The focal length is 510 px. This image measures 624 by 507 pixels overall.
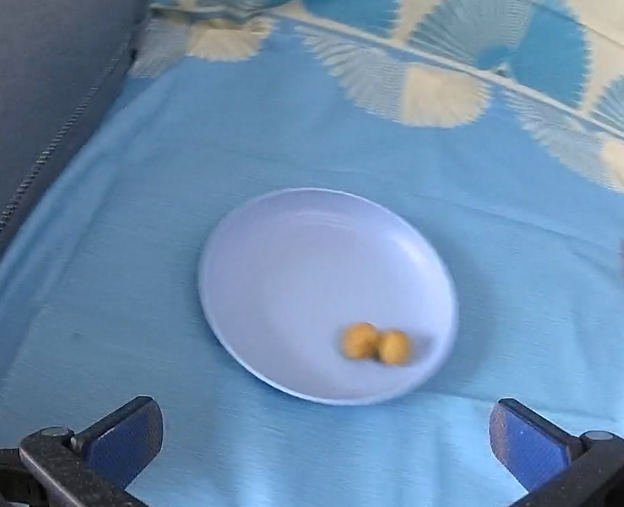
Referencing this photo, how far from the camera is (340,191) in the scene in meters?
0.440

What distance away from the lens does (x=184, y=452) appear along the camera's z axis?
29.8cm

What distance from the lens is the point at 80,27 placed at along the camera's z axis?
16.16 inches

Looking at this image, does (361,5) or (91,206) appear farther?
(361,5)

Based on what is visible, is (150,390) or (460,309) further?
(460,309)

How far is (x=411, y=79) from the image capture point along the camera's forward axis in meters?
0.598

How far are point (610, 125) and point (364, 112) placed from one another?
1.342 feet

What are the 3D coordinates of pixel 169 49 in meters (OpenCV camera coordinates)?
(-0.174, -0.249, 0.561)

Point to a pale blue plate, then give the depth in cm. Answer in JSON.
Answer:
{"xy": [290, 262], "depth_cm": 40.3}

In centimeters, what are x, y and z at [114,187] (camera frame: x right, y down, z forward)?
(-17.5, -6.0, 42.2)

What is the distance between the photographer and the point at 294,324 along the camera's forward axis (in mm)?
371

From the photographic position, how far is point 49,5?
0.374 metres

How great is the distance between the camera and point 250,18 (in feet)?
1.950

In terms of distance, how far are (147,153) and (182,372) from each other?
22.4 cm

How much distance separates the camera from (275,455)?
308 millimetres

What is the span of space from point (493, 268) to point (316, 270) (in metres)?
0.171

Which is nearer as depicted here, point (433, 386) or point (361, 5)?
point (433, 386)

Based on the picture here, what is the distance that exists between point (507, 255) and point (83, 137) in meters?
0.425
